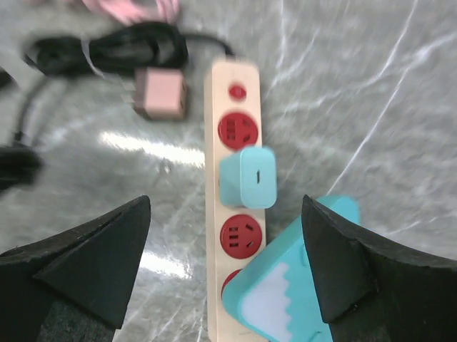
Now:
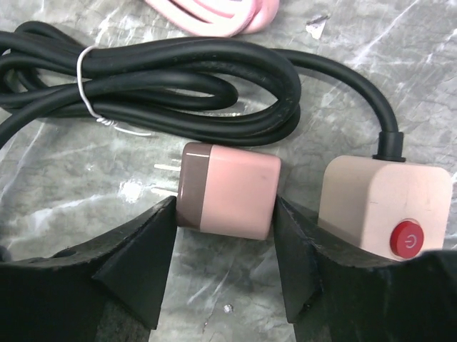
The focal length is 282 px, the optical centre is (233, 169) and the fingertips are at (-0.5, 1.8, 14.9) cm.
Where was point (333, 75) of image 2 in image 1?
[206, 38]
